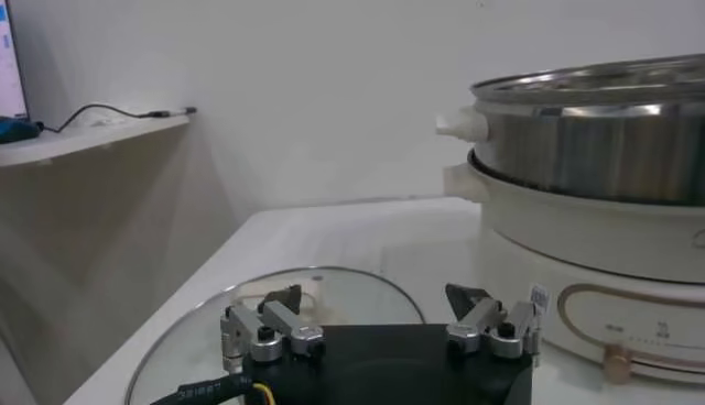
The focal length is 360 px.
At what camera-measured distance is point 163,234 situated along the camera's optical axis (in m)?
0.806

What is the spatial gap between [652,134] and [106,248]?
0.989 m

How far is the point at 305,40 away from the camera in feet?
2.110

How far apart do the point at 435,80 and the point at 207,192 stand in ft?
1.670

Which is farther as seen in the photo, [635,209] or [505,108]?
[505,108]

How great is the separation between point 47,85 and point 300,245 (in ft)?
2.103

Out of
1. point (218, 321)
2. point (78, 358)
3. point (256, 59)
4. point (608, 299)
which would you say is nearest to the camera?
point (608, 299)

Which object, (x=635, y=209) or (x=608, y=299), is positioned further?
(x=608, y=299)

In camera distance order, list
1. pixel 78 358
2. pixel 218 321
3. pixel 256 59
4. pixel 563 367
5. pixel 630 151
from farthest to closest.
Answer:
pixel 78 358, pixel 256 59, pixel 218 321, pixel 563 367, pixel 630 151

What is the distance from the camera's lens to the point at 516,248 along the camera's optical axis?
1.057 feet

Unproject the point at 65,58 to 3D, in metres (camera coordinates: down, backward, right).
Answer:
(-0.291, -0.709, -0.576)

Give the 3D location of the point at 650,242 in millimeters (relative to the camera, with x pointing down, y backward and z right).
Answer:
(24, -238, 196)

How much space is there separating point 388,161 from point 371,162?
0.032 m

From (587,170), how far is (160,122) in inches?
25.73

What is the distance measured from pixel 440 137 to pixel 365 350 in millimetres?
572

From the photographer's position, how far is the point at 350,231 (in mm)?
609

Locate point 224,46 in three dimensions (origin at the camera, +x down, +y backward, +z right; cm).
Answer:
(-29.4, -66.4, -24.4)

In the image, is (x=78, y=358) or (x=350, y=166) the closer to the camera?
(x=350, y=166)

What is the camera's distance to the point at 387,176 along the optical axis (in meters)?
0.711

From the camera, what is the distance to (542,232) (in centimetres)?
29.1

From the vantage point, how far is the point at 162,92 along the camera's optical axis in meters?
0.708

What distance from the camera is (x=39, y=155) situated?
435 millimetres

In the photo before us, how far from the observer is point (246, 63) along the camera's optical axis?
670 mm
